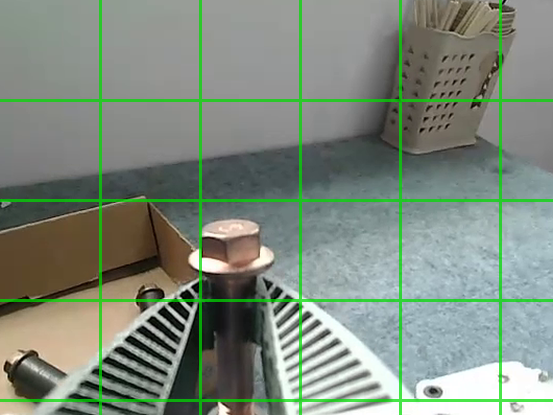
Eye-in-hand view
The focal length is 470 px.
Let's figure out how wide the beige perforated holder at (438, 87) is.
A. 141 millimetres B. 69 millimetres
A

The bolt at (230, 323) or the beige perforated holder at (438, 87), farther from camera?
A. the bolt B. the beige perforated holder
B

